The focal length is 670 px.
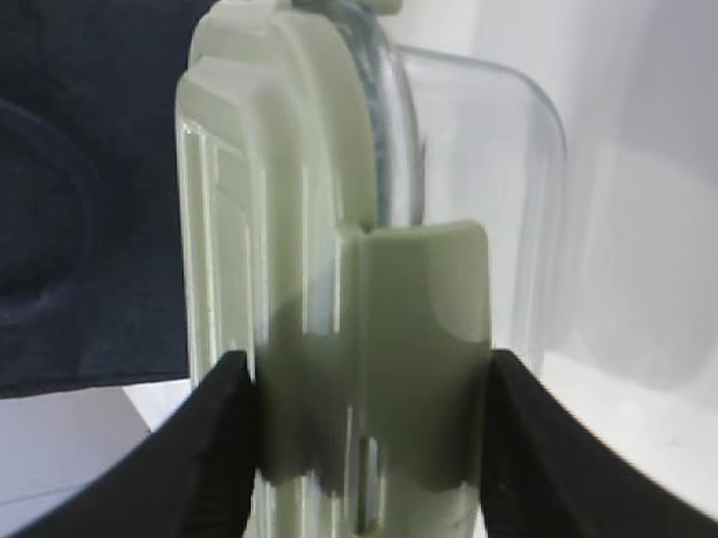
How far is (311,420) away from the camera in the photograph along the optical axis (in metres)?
0.105

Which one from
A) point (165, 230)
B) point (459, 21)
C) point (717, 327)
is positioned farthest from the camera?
point (165, 230)

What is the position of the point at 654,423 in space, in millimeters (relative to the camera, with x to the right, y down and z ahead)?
(79, 41, 181)

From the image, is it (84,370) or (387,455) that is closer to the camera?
(387,455)

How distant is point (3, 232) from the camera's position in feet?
1.089

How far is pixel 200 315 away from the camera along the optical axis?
163mm

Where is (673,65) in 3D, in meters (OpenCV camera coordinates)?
(0.079, -0.051, 0.167)

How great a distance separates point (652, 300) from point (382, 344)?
4.39 inches

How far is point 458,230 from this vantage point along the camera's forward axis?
95 mm

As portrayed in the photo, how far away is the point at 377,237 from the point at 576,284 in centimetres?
12.5

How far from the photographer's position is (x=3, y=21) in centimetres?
34.4

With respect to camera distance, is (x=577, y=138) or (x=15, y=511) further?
(x=15, y=511)

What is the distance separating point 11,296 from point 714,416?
1.014 feet

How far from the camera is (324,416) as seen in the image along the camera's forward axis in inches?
3.99

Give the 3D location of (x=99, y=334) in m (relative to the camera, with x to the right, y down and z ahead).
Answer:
(-0.142, 0.036, 0.375)

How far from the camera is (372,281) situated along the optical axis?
0.300 feet

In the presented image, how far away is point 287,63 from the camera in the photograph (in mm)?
102

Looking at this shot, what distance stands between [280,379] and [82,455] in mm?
1348

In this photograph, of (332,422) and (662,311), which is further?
(662,311)

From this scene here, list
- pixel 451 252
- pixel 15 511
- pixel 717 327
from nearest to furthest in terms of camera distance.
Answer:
pixel 451 252, pixel 717 327, pixel 15 511

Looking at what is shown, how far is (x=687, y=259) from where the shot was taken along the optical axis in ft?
0.552

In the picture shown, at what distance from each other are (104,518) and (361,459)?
0.125 ft

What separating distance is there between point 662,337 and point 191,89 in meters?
0.132
